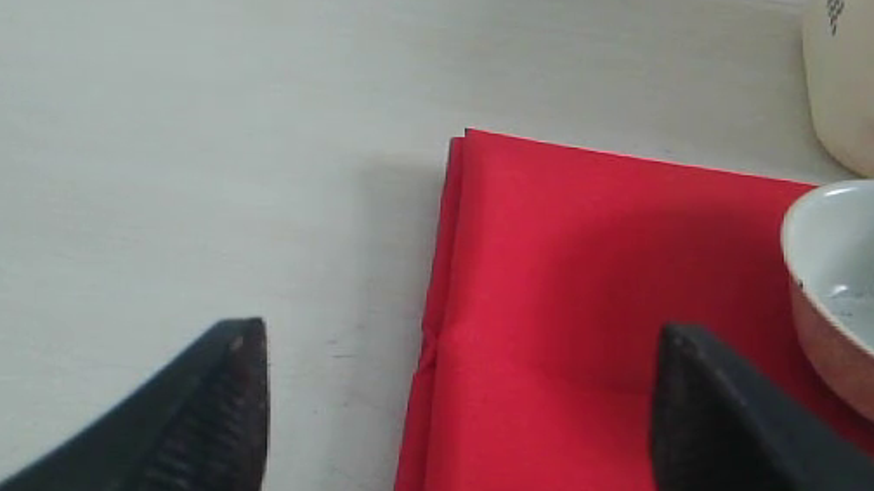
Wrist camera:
fingertip plane to the red cloth seen at (585,333)	7.7 inches
TCP lateral offset to the red cloth seen at (585,333)	right: 1.9 inches
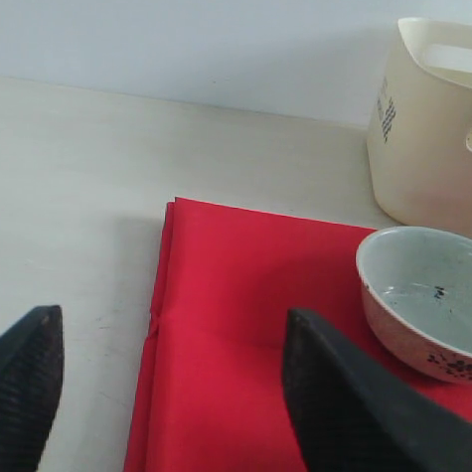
fingertip plane to the bowl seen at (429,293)	8.6 inches
TCP lateral offset to the bowl	right: 7.4 inches
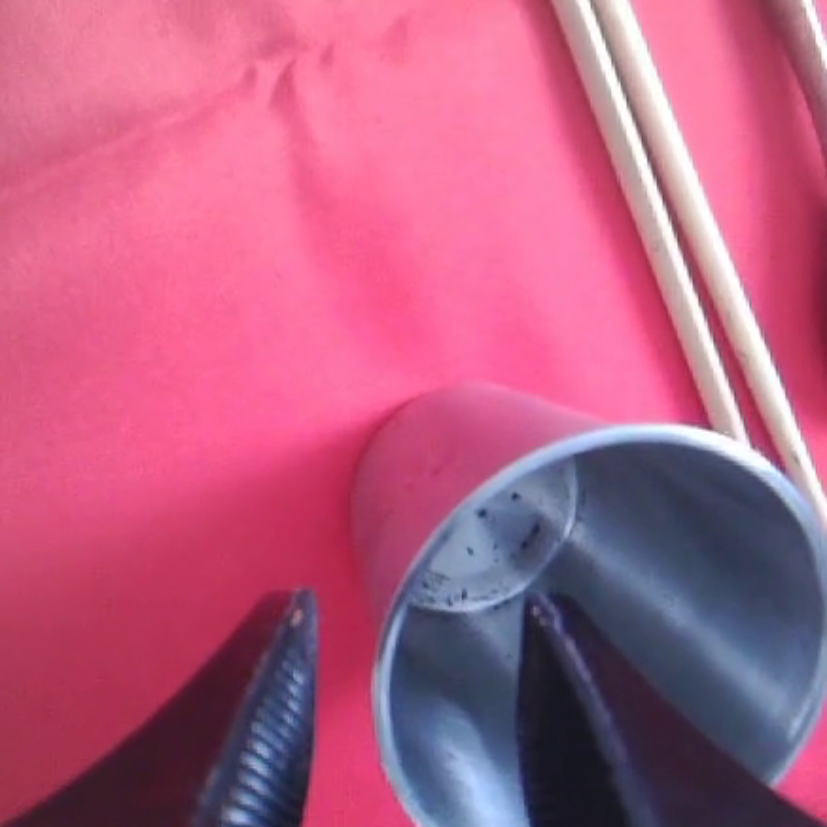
fingertip plane to the steel cup seen at (612,570)	3.3 inches
TCP lateral offset to the chopsticks seen at (729,301)	right: 2.8 inches
